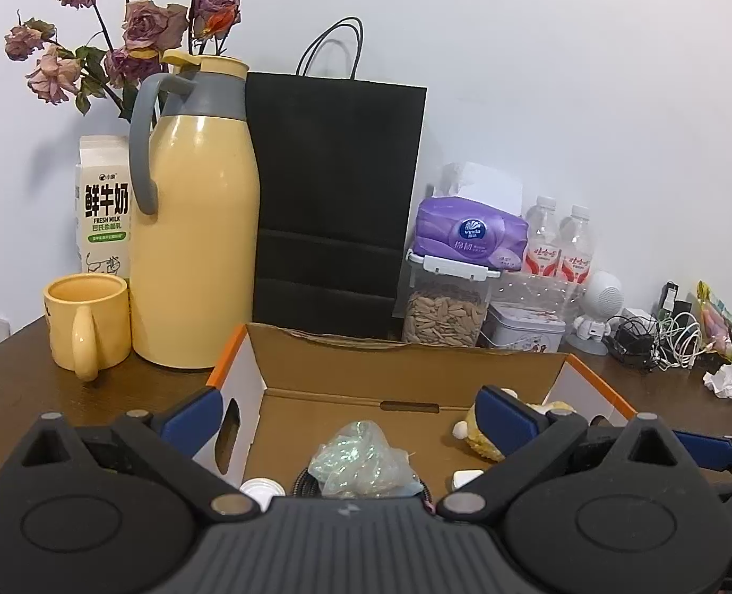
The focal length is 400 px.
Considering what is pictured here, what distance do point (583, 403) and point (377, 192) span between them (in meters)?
0.33

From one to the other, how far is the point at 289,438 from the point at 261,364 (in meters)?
0.08

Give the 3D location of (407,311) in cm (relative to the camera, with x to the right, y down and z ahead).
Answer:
(5.3, 1.9, 50.5)

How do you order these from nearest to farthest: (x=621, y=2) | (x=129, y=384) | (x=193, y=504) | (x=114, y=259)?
(x=193, y=504) < (x=129, y=384) < (x=114, y=259) < (x=621, y=2)

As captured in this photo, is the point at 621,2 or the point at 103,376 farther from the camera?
the point at 621,2

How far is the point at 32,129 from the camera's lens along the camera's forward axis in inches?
20.04

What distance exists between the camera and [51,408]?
0.26m

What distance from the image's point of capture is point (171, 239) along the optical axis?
0.33m

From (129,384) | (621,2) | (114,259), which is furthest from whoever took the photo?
(621,2)

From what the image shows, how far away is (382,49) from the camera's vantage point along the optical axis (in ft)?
1.67

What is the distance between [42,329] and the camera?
373mm

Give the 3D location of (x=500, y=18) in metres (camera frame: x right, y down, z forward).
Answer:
(0.220, -0.441, 0.491)

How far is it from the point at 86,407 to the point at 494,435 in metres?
0.33

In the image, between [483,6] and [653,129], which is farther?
[653,129]

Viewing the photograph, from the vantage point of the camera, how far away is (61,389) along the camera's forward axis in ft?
0.94

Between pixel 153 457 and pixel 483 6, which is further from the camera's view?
pixel 483 6

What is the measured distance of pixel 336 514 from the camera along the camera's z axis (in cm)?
5.7

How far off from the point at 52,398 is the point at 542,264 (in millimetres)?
642

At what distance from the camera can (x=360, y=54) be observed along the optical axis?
0.51 meters

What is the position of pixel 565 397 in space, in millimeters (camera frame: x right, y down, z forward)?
(205, 103, 363)

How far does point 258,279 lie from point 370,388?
0.724ft

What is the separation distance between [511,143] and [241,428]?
54.4 centimetres

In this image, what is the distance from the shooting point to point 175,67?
313 millimetres
